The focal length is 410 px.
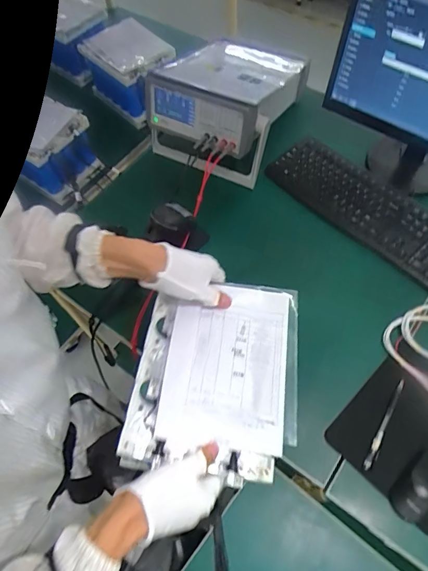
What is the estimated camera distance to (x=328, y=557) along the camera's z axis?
0.647 metres

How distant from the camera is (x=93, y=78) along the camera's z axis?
1.250m

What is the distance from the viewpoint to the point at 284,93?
104.5cm

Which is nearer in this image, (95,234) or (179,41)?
(95,234)

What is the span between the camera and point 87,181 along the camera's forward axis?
1135mm

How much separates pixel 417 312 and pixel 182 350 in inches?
17.96

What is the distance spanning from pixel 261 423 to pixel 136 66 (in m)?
1.031

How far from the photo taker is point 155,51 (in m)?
1.104

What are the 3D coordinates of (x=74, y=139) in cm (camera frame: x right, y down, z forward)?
(-35.0, -36.7, 101.9)

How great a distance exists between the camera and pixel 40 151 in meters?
0.943

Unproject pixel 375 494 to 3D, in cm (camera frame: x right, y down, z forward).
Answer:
(24.1, 31.2, 60.6)

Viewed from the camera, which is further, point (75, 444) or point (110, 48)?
point (110, 48)

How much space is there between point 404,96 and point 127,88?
0.750 meters

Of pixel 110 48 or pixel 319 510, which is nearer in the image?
pixel 319 510

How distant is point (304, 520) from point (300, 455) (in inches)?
4.45

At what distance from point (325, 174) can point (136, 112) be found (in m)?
0.635

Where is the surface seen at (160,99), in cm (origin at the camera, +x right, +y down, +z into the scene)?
(-11.1, -38.7, 84.3)

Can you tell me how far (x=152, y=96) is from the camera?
0.845 metres

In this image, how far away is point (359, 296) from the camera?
2.524 ft

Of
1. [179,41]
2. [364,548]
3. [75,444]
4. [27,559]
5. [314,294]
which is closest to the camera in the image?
[27,559]

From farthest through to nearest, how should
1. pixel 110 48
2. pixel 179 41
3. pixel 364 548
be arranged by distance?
pixel 179 41, pixel 110 48, pixel 364 548

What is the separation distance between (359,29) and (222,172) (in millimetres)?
383

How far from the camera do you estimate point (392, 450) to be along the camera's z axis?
0.622 m
